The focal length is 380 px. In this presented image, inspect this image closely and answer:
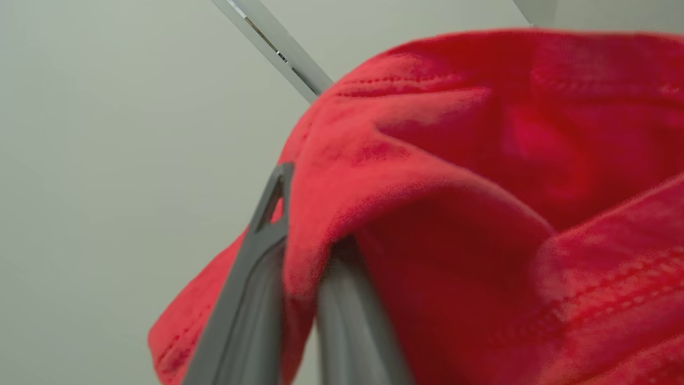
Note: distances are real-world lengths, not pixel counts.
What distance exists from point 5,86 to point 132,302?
1.010ft

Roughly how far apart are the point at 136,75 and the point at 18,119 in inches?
6.41

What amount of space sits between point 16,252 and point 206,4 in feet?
1.538

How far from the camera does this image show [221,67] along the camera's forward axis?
1.953ft

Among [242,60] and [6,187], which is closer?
[6,187]

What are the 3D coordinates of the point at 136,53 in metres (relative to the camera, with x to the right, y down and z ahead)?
(-0.300, -0.204, 0.503)

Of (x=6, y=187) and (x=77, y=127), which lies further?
(x=77, y=127)

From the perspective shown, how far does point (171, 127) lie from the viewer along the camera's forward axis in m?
0.522

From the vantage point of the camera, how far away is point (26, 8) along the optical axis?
412mm

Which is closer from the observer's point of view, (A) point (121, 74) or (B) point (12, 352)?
(B) point (12, 352)

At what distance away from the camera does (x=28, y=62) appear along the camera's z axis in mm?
405

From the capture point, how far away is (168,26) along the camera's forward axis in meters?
0.544

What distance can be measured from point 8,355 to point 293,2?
2.348 feet

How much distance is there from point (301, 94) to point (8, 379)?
0.581 m

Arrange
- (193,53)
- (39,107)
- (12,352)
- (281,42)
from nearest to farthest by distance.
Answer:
1. (12,352)
2. (39,107)
3. (193,53)
4. (281,42)

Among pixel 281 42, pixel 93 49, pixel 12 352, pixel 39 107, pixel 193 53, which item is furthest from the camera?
pixel 281 42

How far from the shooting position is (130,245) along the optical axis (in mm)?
460

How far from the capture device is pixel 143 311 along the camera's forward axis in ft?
1.501

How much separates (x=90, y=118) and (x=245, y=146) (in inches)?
9.08

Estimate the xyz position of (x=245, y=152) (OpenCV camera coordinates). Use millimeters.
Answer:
(-155, -65, 596)

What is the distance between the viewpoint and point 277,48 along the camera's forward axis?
68.5cm

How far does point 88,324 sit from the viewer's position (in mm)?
415

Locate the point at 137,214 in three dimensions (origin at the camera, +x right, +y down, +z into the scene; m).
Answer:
(-0.268, 0.031, 0.471)
